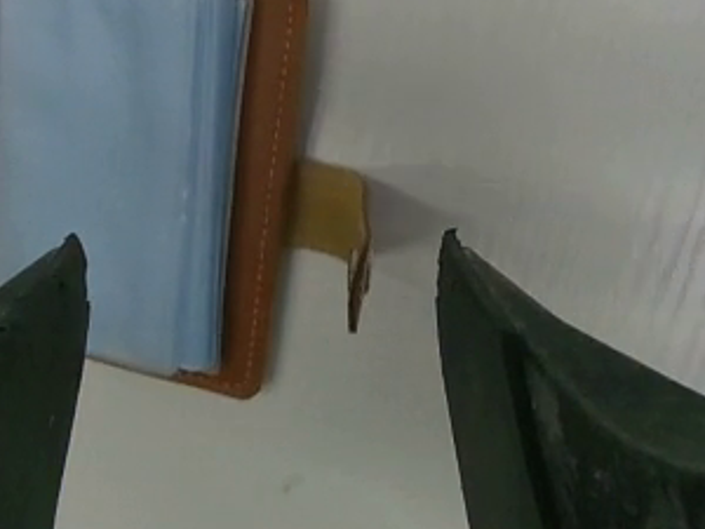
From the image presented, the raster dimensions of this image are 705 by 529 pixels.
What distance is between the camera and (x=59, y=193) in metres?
0.22

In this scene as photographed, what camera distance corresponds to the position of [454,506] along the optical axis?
0.24m

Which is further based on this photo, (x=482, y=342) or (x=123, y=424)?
(x=123, y=424)

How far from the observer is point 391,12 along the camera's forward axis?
0.662ft

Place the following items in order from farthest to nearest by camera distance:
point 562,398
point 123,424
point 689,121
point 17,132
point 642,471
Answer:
point 123,424, point 17,132, point 689,121, point 562,398, point 642,471

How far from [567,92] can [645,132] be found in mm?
18

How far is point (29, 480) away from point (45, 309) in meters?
0.02

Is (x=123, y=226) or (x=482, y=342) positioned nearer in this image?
(x=482, y=342)

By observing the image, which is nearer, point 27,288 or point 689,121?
point 27,288

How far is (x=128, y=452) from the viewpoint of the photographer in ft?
0.83

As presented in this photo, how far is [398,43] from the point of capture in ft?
0.67

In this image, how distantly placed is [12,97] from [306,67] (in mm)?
73

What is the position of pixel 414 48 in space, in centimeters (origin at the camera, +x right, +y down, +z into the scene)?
(1.4, -4.8, 20.3)

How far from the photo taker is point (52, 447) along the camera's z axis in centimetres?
12.8

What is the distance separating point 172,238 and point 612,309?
0.336 feet

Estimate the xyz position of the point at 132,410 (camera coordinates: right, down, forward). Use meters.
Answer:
(-0.059, 0.038, 0.250)

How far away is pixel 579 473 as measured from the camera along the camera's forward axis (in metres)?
0.08

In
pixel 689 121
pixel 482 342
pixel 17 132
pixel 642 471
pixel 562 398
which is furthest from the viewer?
pixel 17 132

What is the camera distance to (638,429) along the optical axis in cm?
8.0

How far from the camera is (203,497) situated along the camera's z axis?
0.25 metres

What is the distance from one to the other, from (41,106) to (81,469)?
10.4 centimetres

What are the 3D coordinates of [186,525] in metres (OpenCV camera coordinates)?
(-0.045, 0.070, 0.258)

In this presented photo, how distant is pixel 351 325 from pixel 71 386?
0.10 metres
